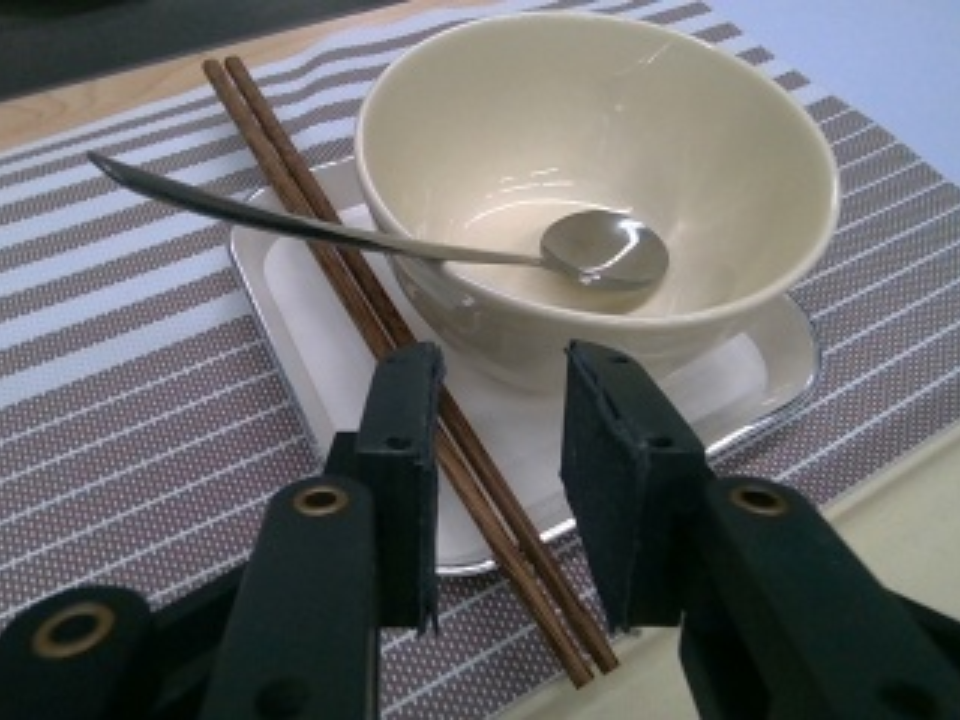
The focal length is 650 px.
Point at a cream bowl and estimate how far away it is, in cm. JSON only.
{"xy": [544, 115], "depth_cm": 21.1}
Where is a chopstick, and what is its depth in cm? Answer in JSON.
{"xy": [490, 502], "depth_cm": 16.1}
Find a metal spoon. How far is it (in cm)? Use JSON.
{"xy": [604, 250], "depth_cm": 21.0}
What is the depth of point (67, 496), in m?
0.180
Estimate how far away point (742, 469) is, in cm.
18.8
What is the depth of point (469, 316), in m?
0.150
